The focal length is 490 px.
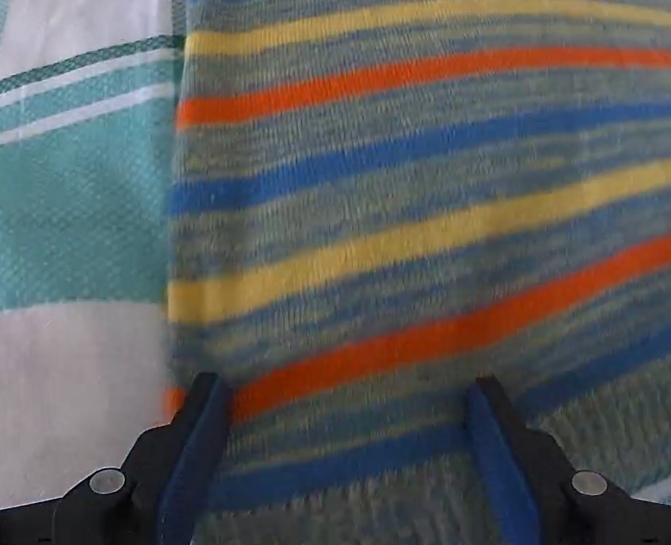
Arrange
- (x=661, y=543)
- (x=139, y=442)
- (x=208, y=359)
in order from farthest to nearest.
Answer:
1. (x=208, y=359)
2. (x=139, y=442)
3. (x=661, y=543)

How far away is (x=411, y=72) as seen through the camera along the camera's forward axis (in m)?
0.14

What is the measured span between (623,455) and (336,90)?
128 millimetres

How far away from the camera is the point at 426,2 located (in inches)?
5.96

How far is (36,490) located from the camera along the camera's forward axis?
93mm

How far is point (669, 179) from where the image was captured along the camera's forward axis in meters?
0.13

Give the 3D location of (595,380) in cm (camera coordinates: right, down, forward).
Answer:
(6.4, 2.7, 10.7)

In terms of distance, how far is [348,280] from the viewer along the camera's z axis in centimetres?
11.5

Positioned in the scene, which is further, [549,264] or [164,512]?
[549,264]

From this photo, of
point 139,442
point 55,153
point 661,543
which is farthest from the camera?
point 55,153

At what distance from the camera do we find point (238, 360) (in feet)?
0.35

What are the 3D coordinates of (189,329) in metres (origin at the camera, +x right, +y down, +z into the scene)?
(-0.034, 0.013, 0.110)

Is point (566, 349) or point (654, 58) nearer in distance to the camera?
point (566, 349)

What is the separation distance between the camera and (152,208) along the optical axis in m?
0.12

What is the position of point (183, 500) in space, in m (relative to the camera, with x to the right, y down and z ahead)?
(-0.027, 0.041, 0.077)

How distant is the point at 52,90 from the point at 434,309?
0.15 m

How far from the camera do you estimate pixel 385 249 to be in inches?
4.67

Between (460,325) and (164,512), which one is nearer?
(164,512)

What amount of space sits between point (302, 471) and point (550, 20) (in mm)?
169

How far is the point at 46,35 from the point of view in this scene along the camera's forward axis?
0.15 meters

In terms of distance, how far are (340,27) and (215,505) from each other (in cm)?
14.4

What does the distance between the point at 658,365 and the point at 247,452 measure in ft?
0.34

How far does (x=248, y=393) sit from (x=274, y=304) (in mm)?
22
